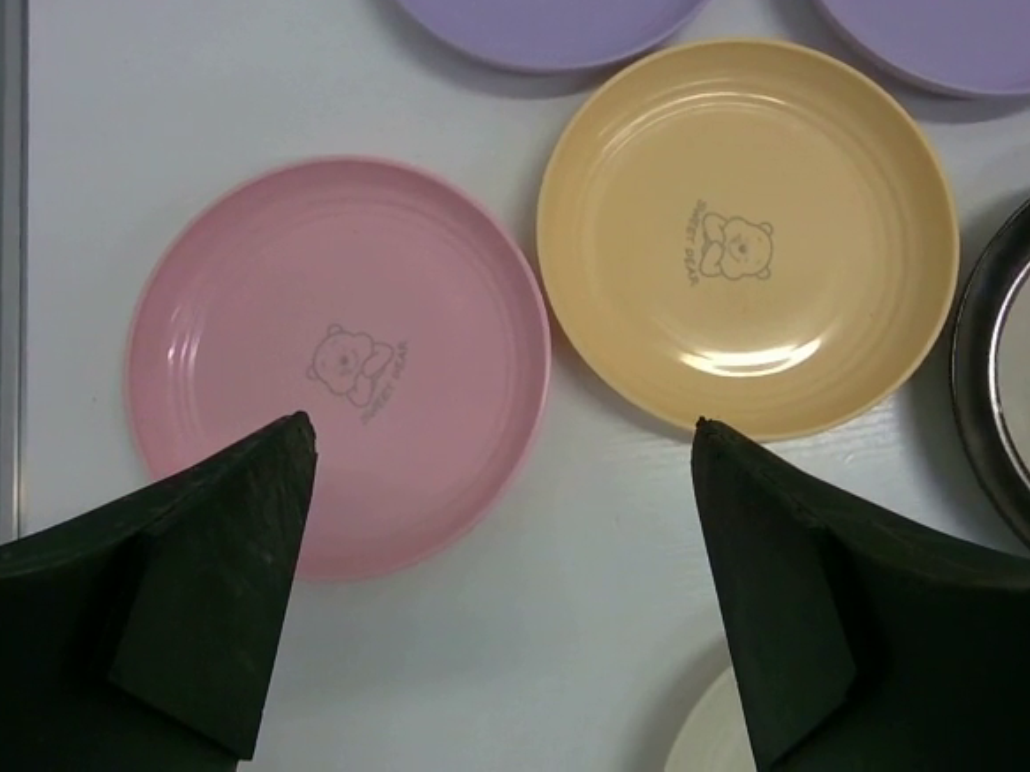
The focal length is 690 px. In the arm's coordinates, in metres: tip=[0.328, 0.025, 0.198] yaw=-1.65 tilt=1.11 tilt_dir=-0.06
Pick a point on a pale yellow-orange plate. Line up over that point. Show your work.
Pale yellow-orange plate: at (749, 232)
Going straight down, the gripper lands at: (537, 479)
Error right in the image: about 0.109 m
Error up in the image: about 0.121 m
Image right, in the arm's axes = (cos(yaw), sin(yaw)) = (cos(-1.65), sin(-1.65)) = (-0.079, -0.997)
Image up, in the arm's axes = (-sin(yaw), cos(yaw)) = (0.997, -0.079)
Move = error right * image right + error up * image up = 0.109 * (-0.079, -0.997) + 0.121 * (0.997, -0.079) = (0.112, -0.118) m
Target = tip + move = (0.328, 0.025) + (0.112, -0.118) = (0.440, -0.093) m
Distance to move = sqrt(0.112^2 + (-0.118)^2) = 0.163 m
Already lined up (within 0.02 m)? 0.163 >= 0.02, so no
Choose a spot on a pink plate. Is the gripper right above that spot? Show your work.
Pink plate: at (345, 290)
Going straight down, the gripper lands at: (537, 479)
Error right in the image: about -0.096 m
Error up in the image: about 0.093 m
Image right, in the arm's axes = (cos(yaw), sin(yaw)) = (cos(-1.65), sin(-1.65)) = (-0.079, -0.997)
Image up, in the arm's axes = (-sin(yaw), cos(yaw)) = (0.997, -0.079)
Move = error right * image right + error up * image up = -0.096 * (-0.079, -0.997) + 0.093 * (0.997, -0.079) = (0.100, 0.088) m
Target = tip + move = (0.328, 0.025) + (0.100, 0.088) = (0.428, 0.113) m
Distance to move = sqrt(0.100^2 + 0.088^2) = 0.133 m
Lined up (within 0.02 m)? 0.133 >= 0.02, so no
